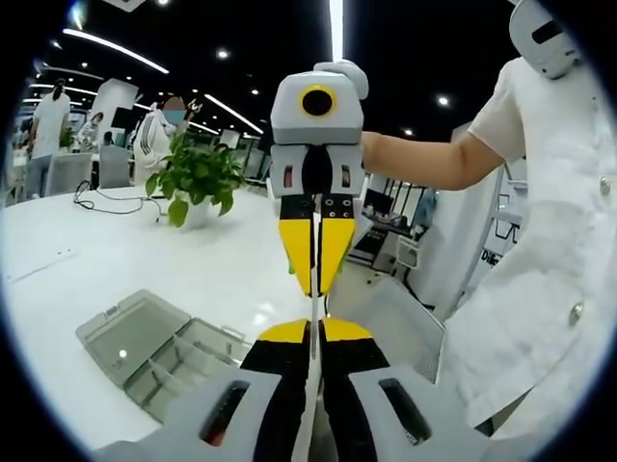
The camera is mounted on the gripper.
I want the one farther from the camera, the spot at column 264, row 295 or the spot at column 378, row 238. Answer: The spot at column 378, row 238.
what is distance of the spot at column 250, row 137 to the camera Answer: 15.0 ft.
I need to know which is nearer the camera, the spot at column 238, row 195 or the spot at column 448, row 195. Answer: The spot at column 238, row 195.
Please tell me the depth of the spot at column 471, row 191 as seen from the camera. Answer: 5.5 ft.
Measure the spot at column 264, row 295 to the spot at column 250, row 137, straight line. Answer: 16.6 ft.
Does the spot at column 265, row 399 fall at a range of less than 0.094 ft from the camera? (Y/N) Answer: N.
